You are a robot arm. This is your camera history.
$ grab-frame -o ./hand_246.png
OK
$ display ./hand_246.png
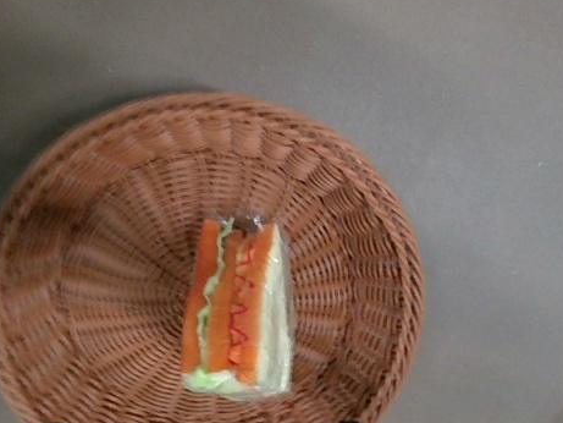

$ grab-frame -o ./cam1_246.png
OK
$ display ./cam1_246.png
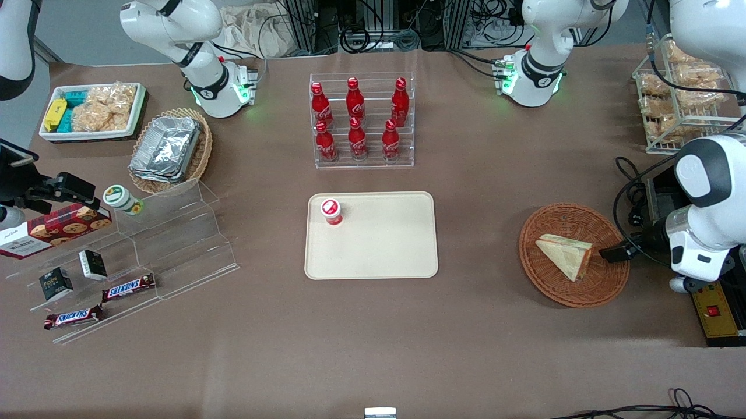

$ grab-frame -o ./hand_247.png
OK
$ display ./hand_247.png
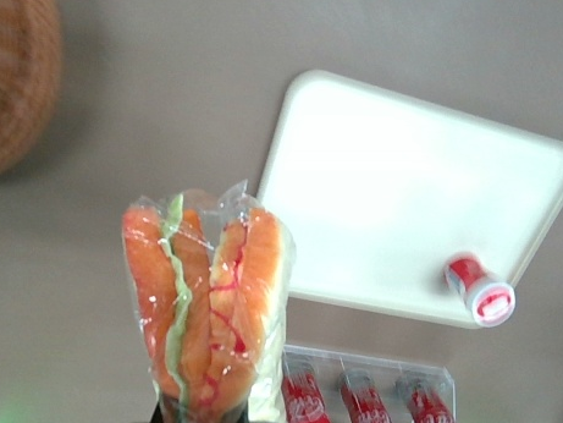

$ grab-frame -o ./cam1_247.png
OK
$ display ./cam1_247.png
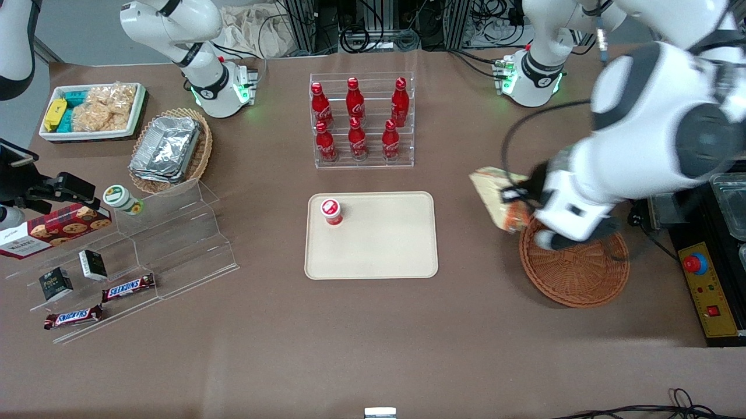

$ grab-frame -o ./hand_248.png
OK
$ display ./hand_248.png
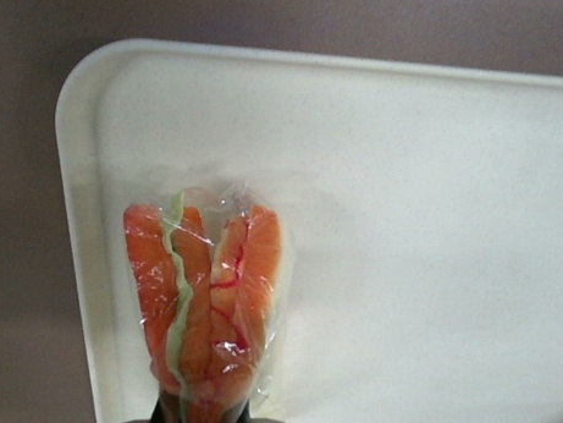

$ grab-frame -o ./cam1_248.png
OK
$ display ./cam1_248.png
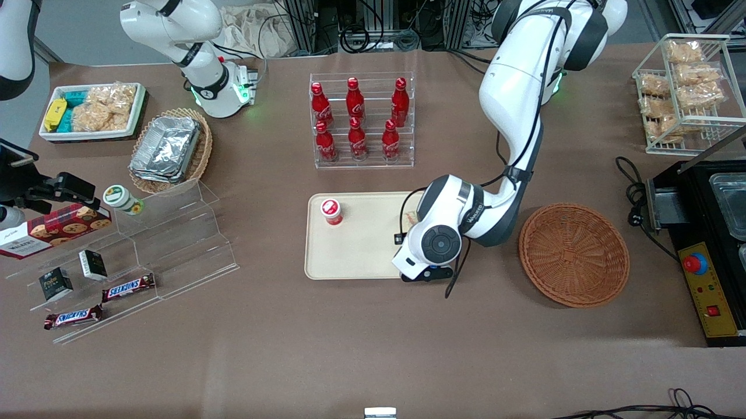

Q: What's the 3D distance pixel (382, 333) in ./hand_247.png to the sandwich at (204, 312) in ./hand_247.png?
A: 57.0 centimetres
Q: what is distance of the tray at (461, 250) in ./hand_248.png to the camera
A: 21.5 centimetres
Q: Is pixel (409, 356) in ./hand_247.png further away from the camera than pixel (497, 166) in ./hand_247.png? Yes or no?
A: yes
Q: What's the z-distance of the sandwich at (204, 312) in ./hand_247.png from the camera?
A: 14.0 centimetres
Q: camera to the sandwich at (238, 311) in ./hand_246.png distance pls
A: 25.3 centimetres
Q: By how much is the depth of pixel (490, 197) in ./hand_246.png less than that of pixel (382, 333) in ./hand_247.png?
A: 29.5 centimetres
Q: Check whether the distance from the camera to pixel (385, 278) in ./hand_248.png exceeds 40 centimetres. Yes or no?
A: no
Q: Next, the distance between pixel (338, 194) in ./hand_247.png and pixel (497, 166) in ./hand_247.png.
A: 19.8 centimetres
